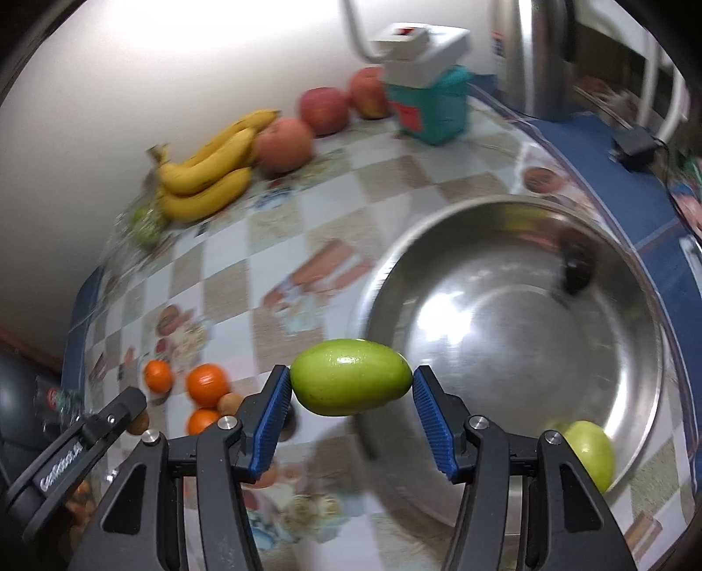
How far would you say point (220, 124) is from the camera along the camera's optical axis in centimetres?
32.9

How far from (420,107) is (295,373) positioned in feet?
0.884

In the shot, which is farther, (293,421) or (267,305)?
(267,305)

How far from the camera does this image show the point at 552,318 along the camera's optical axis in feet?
0.511

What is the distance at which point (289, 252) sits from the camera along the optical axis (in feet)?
0.815

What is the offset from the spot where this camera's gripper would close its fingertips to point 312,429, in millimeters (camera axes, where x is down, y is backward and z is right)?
(56, -49, -28)

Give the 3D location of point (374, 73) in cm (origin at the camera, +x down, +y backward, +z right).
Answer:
(-30.2, -26.0, 3.3)

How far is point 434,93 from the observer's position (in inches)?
7.55

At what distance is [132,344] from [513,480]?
443 mm

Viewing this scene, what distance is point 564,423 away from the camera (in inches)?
4.92

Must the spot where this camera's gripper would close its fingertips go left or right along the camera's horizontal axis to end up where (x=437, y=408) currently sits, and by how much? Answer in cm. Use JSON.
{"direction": "right", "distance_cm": 2.8}

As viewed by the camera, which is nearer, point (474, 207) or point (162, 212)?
point (474, 207)

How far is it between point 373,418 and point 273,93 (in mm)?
441

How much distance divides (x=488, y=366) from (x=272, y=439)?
14.4cm

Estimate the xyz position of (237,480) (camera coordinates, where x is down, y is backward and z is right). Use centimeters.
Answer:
(4.8, -5.6, -3.0)

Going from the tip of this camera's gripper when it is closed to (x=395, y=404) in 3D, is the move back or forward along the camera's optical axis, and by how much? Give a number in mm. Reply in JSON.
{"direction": "forward", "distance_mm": 32}

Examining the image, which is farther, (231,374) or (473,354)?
(231,374)

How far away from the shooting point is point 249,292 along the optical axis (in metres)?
0.245

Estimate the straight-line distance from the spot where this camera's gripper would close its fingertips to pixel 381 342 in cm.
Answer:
4.8

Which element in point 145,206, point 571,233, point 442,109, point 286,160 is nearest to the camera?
point 571,233

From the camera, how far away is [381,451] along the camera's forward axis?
0.133 metres

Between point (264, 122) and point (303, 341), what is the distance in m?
0.295

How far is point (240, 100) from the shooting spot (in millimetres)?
306

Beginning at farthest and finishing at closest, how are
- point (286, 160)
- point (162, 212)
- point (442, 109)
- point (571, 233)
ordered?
point (162, 212), point (286, 160), point (442, 109), point (571, 233)

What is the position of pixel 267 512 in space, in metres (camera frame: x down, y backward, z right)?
(0.166, -0.157, -0.065)

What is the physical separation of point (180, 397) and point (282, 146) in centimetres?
29.7

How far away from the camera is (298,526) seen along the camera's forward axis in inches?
5.79
